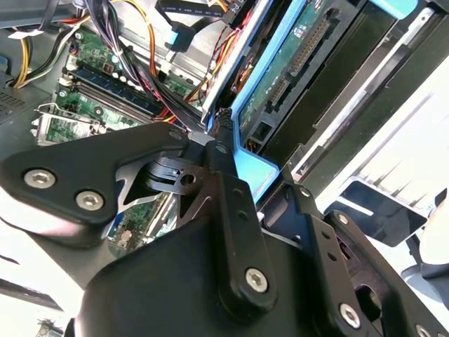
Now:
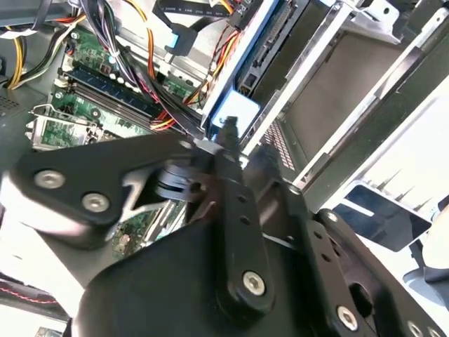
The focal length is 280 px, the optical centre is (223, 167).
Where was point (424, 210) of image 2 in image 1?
[420, 207]
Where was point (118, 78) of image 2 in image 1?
[120, 77]
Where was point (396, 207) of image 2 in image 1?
[393, 203]
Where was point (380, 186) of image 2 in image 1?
[376, 182]
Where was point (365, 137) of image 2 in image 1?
[357, 131]
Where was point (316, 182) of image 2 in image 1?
[311, 174]
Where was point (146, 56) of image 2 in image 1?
[148, 55]
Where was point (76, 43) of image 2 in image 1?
[80, 43]
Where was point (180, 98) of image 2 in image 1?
[181, 96]
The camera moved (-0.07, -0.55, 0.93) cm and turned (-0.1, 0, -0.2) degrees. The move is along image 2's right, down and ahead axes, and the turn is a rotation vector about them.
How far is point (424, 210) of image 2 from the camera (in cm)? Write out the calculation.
Match in image 1: (420, 207)
Lens distortion: small
With the camera's turn undone = (420, 207) rotated by (0.1, 0, 0.2) degrees = (420, 207)
Parallax in x = 420 - 424 = -4 px, too small to triangulate
Estimated depth ≈ 42.4 cm
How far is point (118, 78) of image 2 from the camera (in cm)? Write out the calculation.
Match in image 1: (120, 77)
Lens distortion: small
With the camera's turn undone = (120, 77) rotated by (0.1, 0, 0.2) degrees = (120, 76)
Parallax in x = 120 - 118 = 2 px, too small to triangulate
Estimated depth ≈ 30.1 cm
